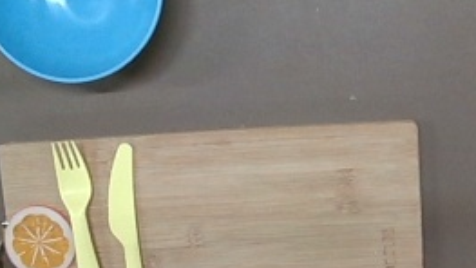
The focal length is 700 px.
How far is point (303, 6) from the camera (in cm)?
54.6
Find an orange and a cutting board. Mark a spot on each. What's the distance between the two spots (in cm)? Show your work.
Orange: pixel (38, 234), depth ~ 55.7 cm
Cutting board: pixel (281, 232), depth ~ 55.7 cm
Gap across the image ~ 19.3 cm
Depth gap = 55.7 - 55.7 = 0.0 cm
Distance = sqrt(gap across the image**2 + depth gap**2) = sqrt(19.3**2 + 0.0**2) = 19.3 cm
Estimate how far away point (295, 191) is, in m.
0.553
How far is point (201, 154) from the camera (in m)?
0.550
